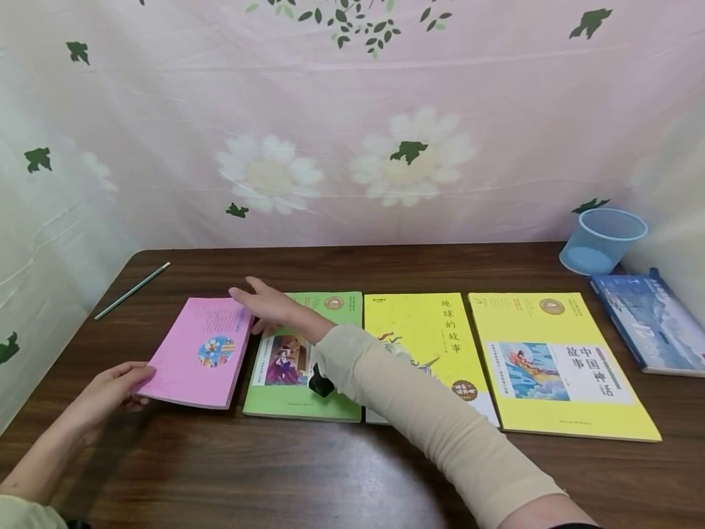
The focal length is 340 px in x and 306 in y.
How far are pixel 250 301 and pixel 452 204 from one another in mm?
391

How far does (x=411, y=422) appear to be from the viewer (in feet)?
1.132

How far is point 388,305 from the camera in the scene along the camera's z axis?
60.3 centimetres

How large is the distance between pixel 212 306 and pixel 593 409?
1.867 ft

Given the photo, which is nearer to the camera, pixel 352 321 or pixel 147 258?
pixel 352 321

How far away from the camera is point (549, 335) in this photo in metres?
0.540

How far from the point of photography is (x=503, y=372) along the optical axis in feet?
1.657

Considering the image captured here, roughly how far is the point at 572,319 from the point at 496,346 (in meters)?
0.127

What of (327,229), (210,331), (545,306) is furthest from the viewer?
(327,229)

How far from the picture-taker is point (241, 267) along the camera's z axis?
71.3 cm

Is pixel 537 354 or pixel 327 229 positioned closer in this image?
pixel 537 354

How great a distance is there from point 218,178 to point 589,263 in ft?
2.219

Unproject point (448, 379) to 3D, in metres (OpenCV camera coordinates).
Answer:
(0.135, 0.182, 0.504)

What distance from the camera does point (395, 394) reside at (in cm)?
35.3

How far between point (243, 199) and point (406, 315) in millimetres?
378

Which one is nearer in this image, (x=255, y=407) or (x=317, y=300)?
(x=255, y=407)

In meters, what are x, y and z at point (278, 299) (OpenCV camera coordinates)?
(-0.107, 0.056, 0.481)

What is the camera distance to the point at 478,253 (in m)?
0.720

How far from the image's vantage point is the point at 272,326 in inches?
21.36

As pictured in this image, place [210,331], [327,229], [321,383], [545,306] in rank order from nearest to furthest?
[321,383] < [210,331] < [545,306] < [327,229]

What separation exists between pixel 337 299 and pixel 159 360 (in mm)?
304

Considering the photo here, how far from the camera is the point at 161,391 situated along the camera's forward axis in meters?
0.437

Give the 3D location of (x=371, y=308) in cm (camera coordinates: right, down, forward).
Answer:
(3.1, 8.5, 60.0)
